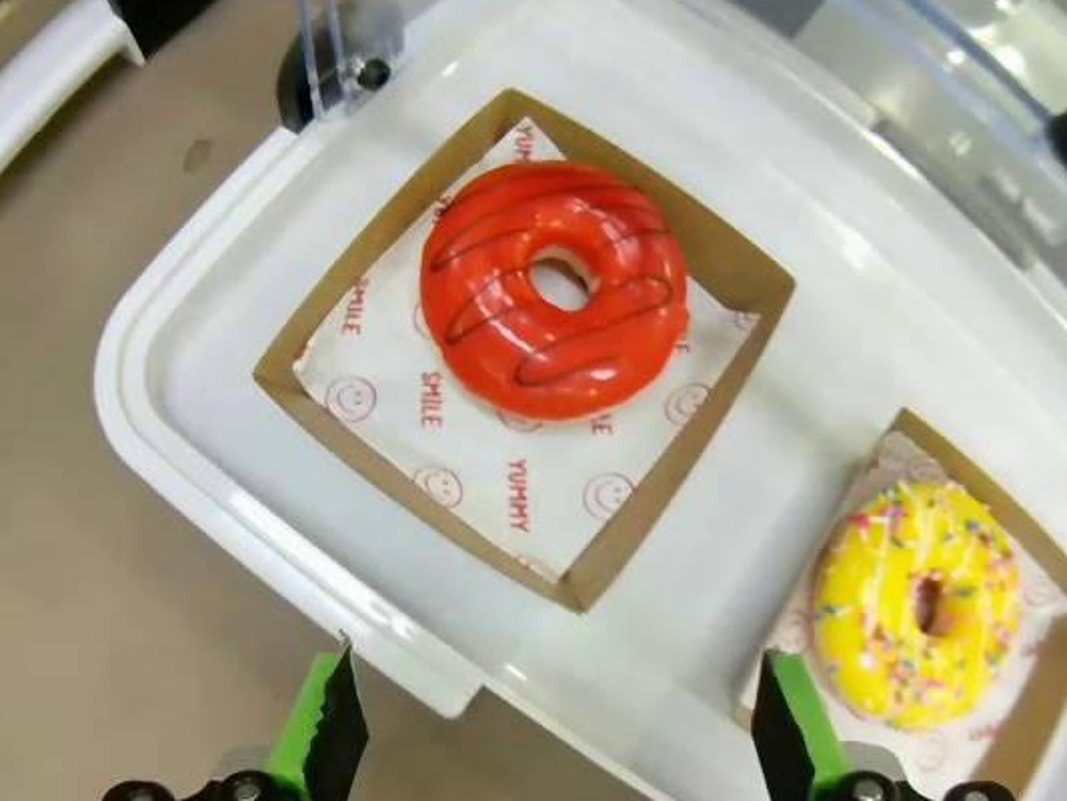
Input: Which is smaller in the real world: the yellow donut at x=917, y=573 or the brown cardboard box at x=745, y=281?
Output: the yellow donut
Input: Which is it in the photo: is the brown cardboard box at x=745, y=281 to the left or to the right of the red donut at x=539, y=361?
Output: right
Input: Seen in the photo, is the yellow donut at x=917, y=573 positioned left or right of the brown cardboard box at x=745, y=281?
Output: right
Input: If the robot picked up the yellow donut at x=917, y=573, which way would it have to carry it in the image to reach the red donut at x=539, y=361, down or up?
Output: up
